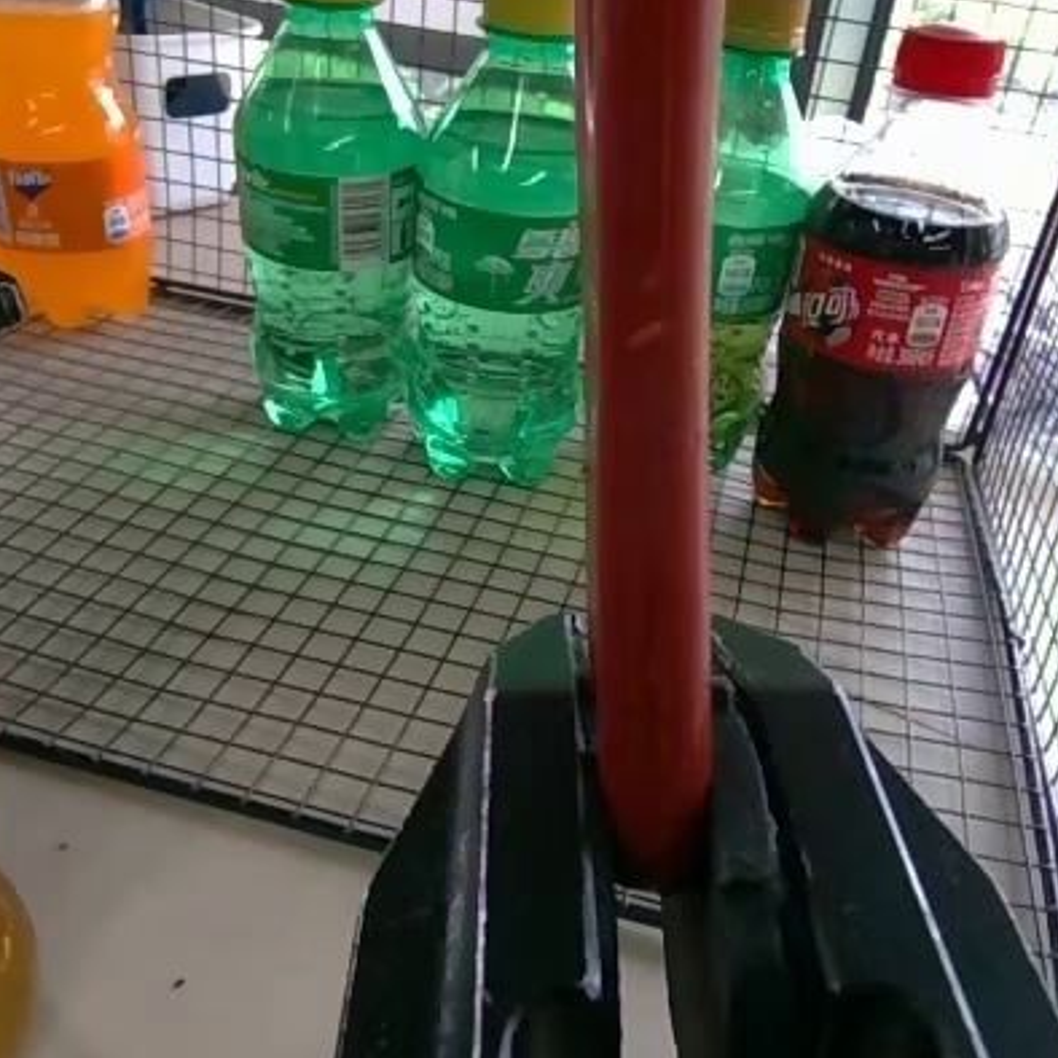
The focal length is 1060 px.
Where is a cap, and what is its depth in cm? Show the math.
Position in the image: (946, 60)
Edge pixels: (897, 51), (999, 72)
Size in pixels = √((999 − 897)² + (72 − 51)²) = 104 px
Real size ≈ 2.8 cm
Depth = focal length × real size / size in pixels = 1060 × 2.8 / 104 = 28.5 cm
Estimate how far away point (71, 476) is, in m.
0.345
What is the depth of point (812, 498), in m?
0.351
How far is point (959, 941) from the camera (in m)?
0.061
